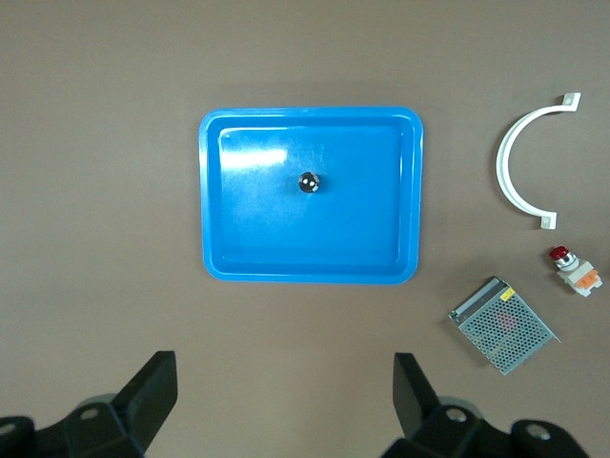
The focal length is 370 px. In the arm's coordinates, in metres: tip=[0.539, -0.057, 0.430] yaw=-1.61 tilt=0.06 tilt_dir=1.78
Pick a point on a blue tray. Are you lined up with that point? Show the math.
Blue tray: at (350, 231)
Where the gripper would land: (319, 243)
Gap right in the picture ≈ 0.050 m
Gap up in the picture ≈ 0.019 m
Picture right, in the arm's axes = (cos(yaw), sin(yaw)) = (cos(-1.61), sin(-1.61)) = (-0.039, -0.999)
Picture up, in the arm's axes = (-sin(yaw), cos(yaw)) = (0.999, -0.039)
Move = gap right * picture right + gap up * picture up = 0.050 * (-0.039, -0.999) + 0.019 * (0.999, -0.039) = (0.017, -0.051) m
Target = tip + move = (0.539, -0.057) + (0.017, -0.051) = (0.556, -0.108) m
Length of the move = sqrt(0.017^2 + (-0.051)^2) = 0.054 m
Lined up (within 0.02 m)? 0.054 >= 0.02, so no
